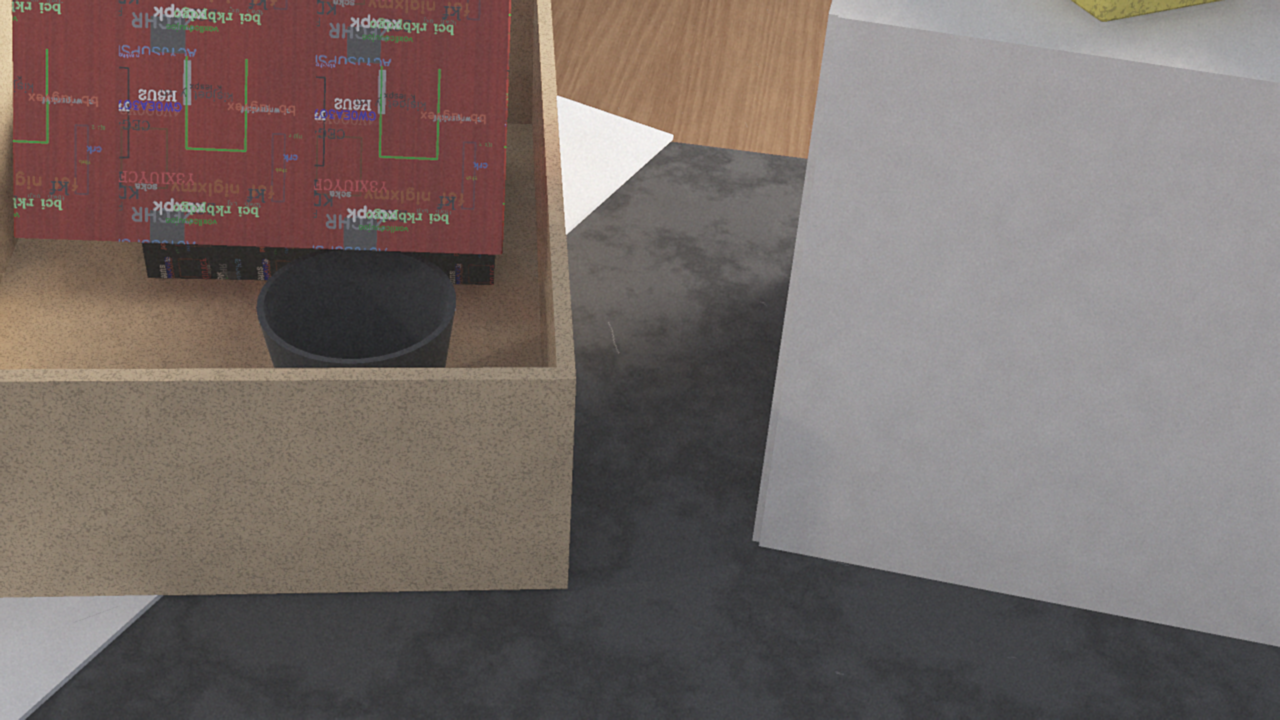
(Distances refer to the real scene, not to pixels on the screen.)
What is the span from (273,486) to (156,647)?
8.8 cm

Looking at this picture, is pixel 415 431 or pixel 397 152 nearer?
pixel 415 431

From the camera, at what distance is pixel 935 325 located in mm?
625

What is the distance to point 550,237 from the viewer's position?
2.259 ft

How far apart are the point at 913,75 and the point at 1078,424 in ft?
0.562

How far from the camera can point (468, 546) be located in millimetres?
668

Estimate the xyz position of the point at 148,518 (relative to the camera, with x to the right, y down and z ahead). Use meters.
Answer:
(-0.202, 0.065, 0.644)

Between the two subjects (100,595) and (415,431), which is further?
(100,595)

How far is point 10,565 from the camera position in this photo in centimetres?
65.5

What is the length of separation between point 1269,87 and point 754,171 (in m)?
0.461

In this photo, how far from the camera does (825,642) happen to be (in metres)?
0.677

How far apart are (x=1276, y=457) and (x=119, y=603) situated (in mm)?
484

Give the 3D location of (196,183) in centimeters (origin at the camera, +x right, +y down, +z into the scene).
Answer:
(-19.4, -7.7, 68.3)

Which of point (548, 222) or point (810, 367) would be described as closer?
point (810, 367)

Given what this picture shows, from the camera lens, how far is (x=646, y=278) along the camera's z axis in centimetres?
87.8

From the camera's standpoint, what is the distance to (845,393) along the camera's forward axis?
65.5 centimetres

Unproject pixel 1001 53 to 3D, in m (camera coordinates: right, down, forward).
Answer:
(0.127, -0.107, 0.548)

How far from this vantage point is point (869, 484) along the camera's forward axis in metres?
0.683

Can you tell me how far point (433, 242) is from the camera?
700 millimetres

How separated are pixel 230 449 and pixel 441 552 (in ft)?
0.334

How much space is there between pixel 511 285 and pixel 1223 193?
15.97 inches
